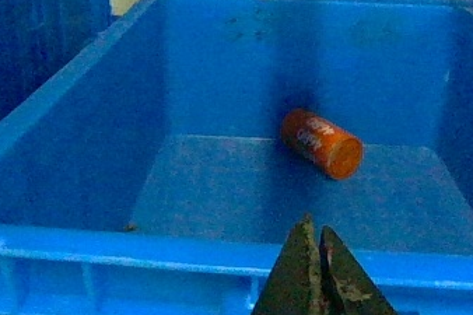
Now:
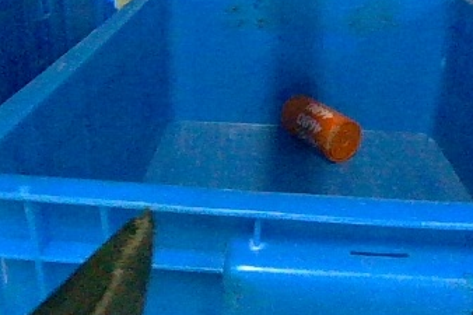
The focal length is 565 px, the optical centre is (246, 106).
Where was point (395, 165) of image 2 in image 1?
[397, 182]
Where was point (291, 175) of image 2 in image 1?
[291, 193]
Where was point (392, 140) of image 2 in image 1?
[394, 155]
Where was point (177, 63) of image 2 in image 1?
[173, 76]
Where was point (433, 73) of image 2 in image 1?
[436, 86]
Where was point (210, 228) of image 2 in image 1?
[203, 284]
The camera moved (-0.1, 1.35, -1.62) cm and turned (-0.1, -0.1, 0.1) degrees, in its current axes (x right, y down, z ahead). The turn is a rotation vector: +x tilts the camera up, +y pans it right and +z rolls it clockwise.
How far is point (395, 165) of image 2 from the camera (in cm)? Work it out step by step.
Match in image 1: (397, 182)
Lens distortion: small
Without the rotation = (397, 182) rotated by (0.1, 0.1, -0.1) degrees = (398, 181)
Disparity in y = 181 − 165 = 16 px
Pixels from centre = 181 − 106 = 75 px
Depth = (focal length × move down − pixels from centre × move ahead) ÷ disparity = (565 × 1.35 − 75 × (-1.62)) ÷ 16 = (762.75 − (-121.5)) ÷ 16 = 884.25 ÷ 16 = 55.3 cm
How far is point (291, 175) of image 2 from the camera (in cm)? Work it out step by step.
Match in image 1: (291, 193)
Lens distortion: small
Without the rotation = (291, 193) rotated by (0.1, 0.1, -0.1) degrees = (292, 192)
Disparity in y = 192 − 175 = 17 px
Pixels from centre = 192 − 106 = 86 px
Depth = (focal length × move down − pixels from centre × move ahead) ÷ disparity = (565 × 1.35 − 86 × (-1.62)) ÷ 17 = (762.75 − (-139.32)) ÷ 17 = 902.07 ÷ 17 = 53.1 cm
